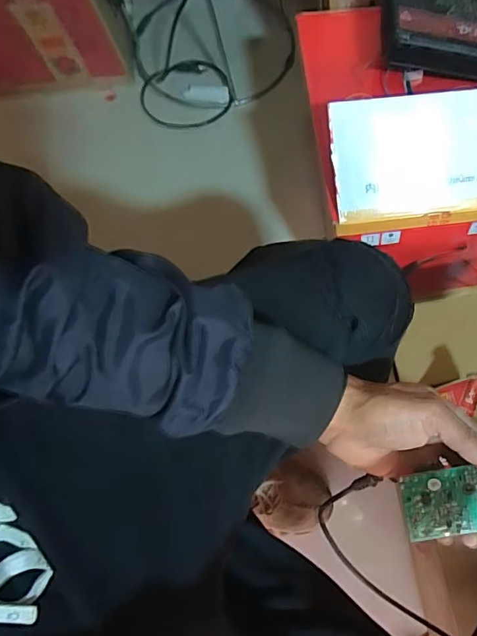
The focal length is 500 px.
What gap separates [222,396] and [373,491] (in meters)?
0.60

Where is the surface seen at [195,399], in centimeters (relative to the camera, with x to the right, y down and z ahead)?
(-2.0, 5.5, 33.3)

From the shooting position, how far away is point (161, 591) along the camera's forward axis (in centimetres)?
37.6

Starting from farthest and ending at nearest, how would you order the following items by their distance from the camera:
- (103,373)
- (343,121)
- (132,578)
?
(343,121) > (132,578) > (103,373)

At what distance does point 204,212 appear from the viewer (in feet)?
3.53

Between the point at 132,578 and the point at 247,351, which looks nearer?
the point at 247,351

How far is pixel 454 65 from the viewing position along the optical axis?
0.66 metres

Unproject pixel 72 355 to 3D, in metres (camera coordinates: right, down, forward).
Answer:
(-0.088, 0.025, 0.326)

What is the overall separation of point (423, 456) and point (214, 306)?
0.21 m

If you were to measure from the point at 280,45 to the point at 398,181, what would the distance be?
675mm

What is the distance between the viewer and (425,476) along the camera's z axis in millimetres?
341

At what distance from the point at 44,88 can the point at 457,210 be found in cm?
88.5

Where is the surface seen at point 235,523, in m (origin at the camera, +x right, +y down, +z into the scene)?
(0.005, 0.165, 0.396)

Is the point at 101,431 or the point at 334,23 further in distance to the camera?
the point at 334,23

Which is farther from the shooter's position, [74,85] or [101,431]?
[74,85]

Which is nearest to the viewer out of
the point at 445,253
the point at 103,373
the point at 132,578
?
the point at 103,373

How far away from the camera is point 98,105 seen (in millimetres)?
1150

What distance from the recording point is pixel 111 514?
1.321ft

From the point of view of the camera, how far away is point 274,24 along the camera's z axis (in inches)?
46.03

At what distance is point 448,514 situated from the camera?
340mm

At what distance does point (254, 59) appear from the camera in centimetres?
114.5

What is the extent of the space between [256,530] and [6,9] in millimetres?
971

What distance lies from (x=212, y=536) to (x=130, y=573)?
0.06 m
